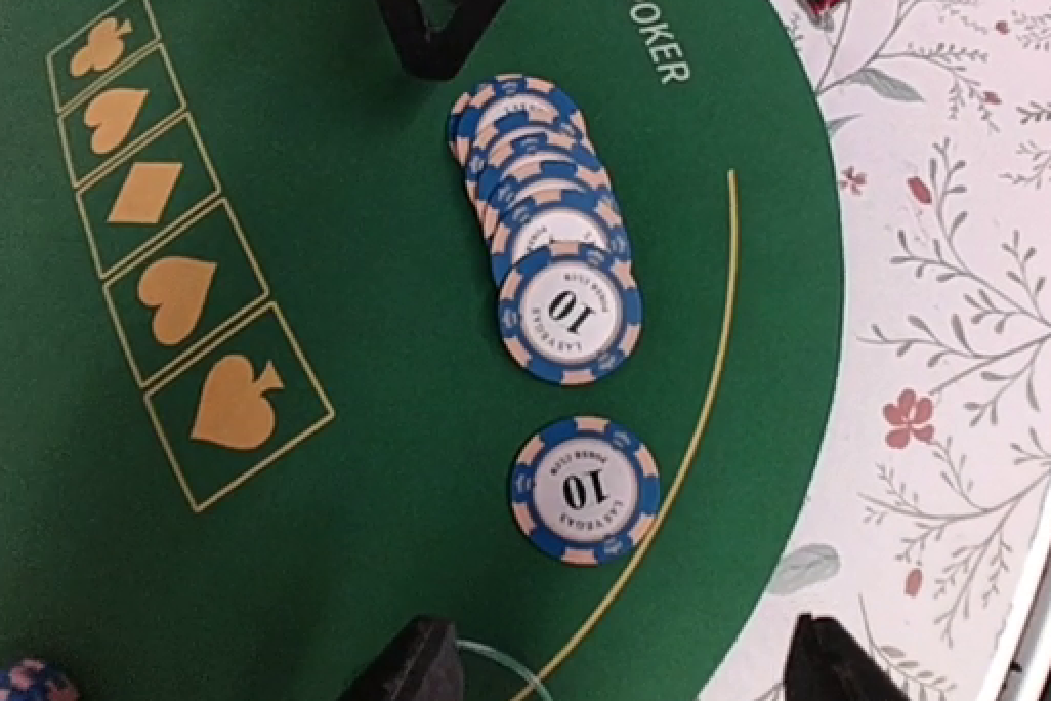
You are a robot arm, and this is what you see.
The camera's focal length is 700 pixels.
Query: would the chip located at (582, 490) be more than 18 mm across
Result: yes
